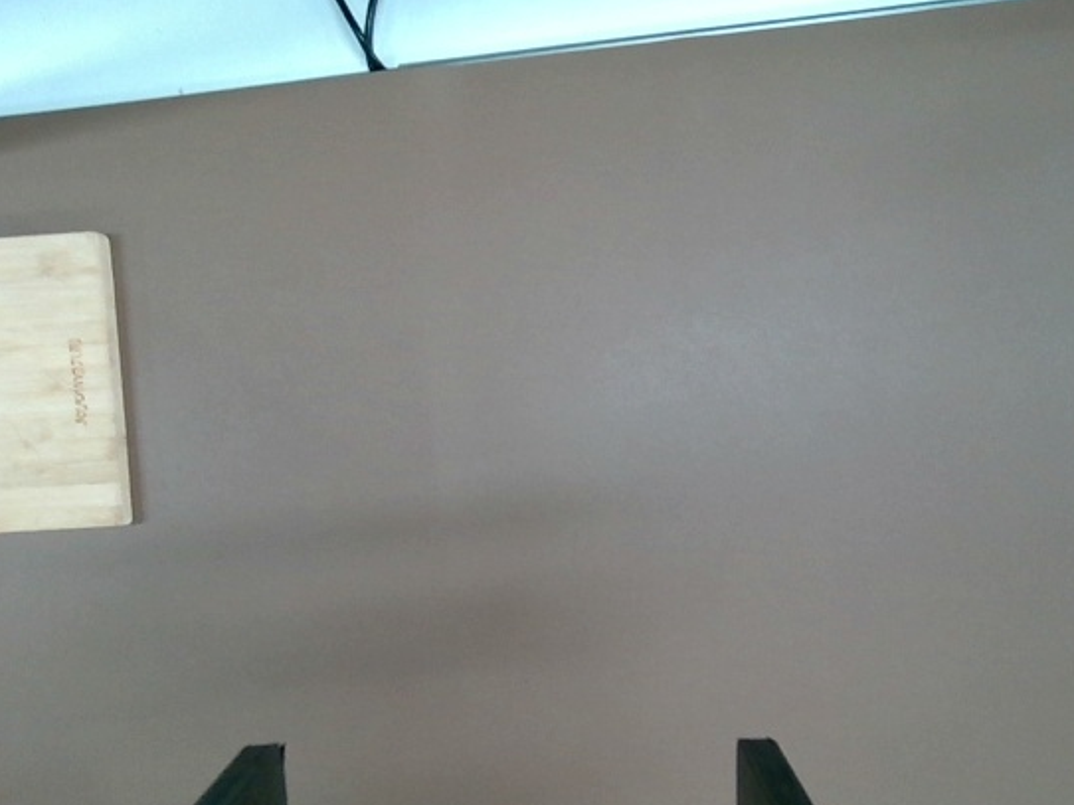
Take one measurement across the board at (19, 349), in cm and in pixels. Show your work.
Physical size ~ 23.8 cm
Endpoints: (13, 238), (29, 528)
Apparent size = sqrt((29 - 13)**2 + (528 - 238)**2) = 290 px
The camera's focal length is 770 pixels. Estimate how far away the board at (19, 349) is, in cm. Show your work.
Depth = focal length * physical size / apparent size = 770 * 23.8 / 290 = 63.2 cm
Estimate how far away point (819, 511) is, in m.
0.61
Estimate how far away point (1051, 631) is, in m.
0.61
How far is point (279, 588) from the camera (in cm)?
63.5
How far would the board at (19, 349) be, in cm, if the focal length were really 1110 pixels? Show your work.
Depth = focal length * physical size / apparent size = 1110 * 23.8 / 290 = 91.1 cm
